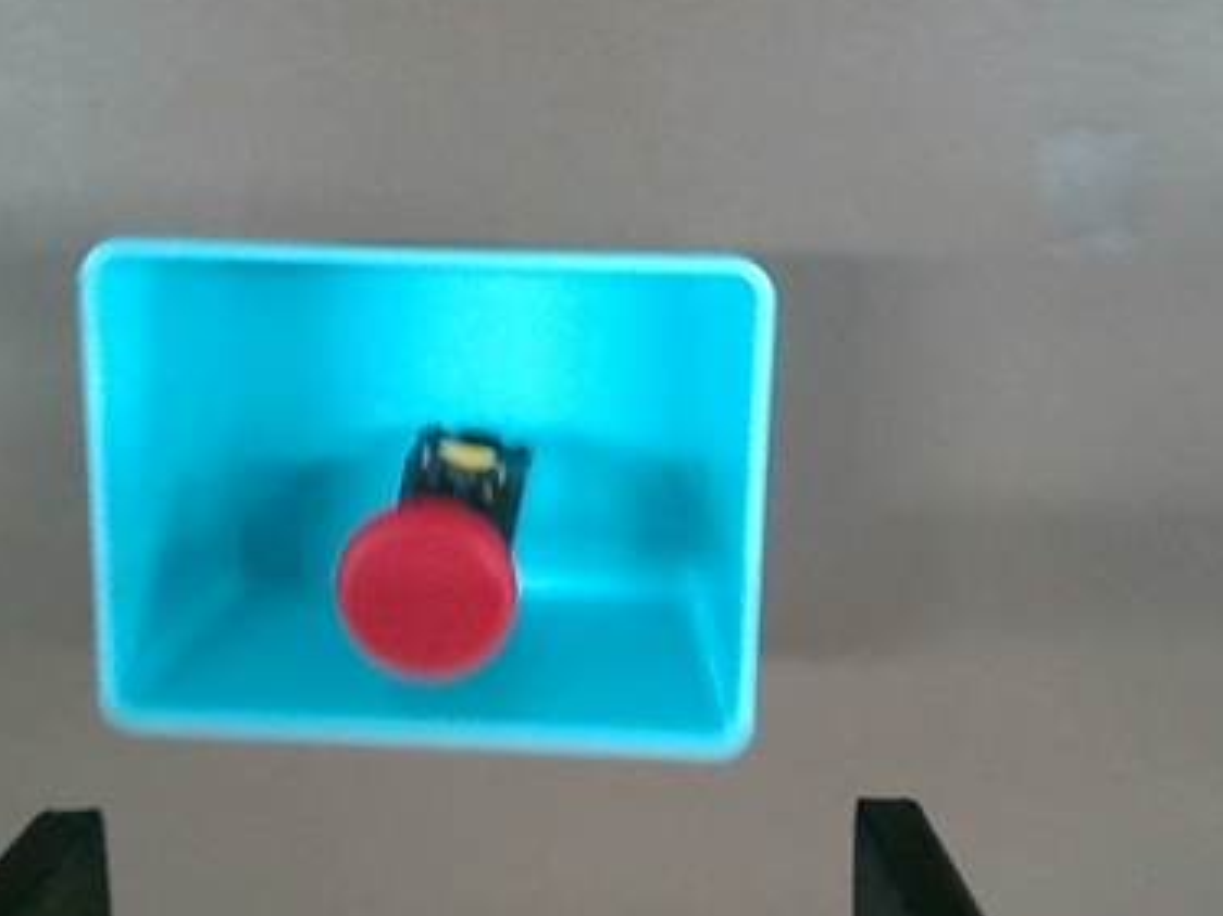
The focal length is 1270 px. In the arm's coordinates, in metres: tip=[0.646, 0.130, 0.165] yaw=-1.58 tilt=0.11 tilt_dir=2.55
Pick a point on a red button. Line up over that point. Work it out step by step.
Red button: pixel (422, 588)
Going straight down, the gripper lands at: (569, 473)
Error right in the image ~ -0.025 m
Error up in the image ~ -0.002 m
Image right, in the arm's axes = (cos(yaw), sin(yaw)) = (cos(-1.58), sin(-1.58)) = (-0.009, -1.000)
Image up, in the arm's axes = (-sin(yaw), cos(yaw)) = (1.000, -0.009)
Move = error right * image right + error up * image up = -0.025 * (-0.009, -1.000) + (-0.002) * (1.000, -0.009) = (-0.002, 0.025) m
New position = tip + move = (0.646, 0.130) + (-0.002, 0.025) = (0.644, 0.155) m
Length of the move = sqrt((-0.002)**2 + 0.025**2) = 0.025 m
Lined up to begin with (within 0.02 m)? 0.025 >= 0.02, so no
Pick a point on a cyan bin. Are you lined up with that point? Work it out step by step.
Cyan bin: pixel (171, 542)
Going straight down, the gripper lands at: (569, 473)
Error right in the image ~ -0.092 m
Error up in the image ~ -0.006 m
Image right, in the arm's axes = (cos(yaw), sin(yaw)) = (cos(-1.58), sin(-1.58)) = (-0.009, -1.000)
Image up, in the arm's axes = (-sin(yaw), cos(yaw)) = (1.000, -0.009)
Move = error right * image right + error up * image up = -0.092 * (-0.009, -1.000) + (-0.006) * (1.000, -0.009) = (-0.005, 0.092) m
New position = tip + move = (0.646, 0.130) + (-0.005, 0.092) = (0.641, 0.222) m
Length of the move = sqrt((-0.005)**2 + 0.092**2) = 0.092 m
Lined up (within 0.02 m)? 0.092 >= 0.02, so no
